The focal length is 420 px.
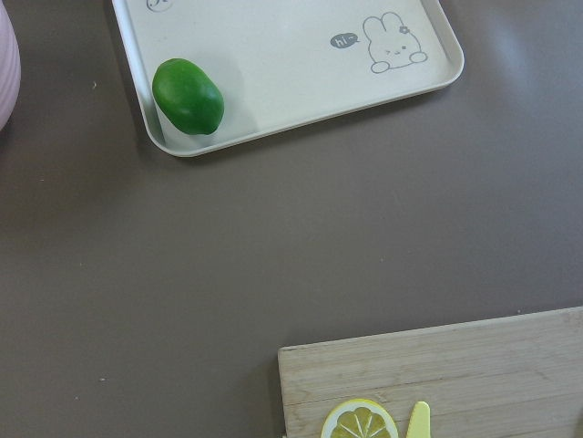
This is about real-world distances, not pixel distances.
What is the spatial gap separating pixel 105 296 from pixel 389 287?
23.3cm

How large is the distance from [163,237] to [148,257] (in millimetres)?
20

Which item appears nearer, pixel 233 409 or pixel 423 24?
pixel 233 409

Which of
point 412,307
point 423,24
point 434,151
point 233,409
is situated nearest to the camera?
point 233,409

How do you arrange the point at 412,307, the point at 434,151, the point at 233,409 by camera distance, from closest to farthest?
the point at 233,409, the point at 412,307, the point at 434,151

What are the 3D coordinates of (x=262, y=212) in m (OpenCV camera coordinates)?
(-0.025, -0.008, 0.368)

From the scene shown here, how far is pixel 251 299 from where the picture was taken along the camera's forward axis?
0.348m

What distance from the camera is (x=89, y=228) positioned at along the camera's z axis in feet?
1.160

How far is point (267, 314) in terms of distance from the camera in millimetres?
346

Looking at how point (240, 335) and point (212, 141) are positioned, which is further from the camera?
point (212, 141)

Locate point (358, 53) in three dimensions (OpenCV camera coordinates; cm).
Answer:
(6.5, -16.4, 41.5)

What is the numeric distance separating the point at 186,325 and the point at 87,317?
0.077 m

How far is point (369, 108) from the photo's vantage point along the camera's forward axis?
40.3cm

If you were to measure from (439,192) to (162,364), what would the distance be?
27.7 centimetres

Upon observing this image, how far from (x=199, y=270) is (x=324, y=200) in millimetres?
124

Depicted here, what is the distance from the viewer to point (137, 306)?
13.39 inches

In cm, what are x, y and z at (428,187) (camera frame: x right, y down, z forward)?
(12.4, -3.1, 38.6)

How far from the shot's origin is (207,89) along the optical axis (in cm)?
34.7

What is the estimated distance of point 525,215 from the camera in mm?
385

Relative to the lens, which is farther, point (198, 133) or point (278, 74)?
point (278, 74)

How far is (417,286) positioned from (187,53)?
0.300 metres

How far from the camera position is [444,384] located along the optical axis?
1.071 ft

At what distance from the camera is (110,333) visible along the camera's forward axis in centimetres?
33.3
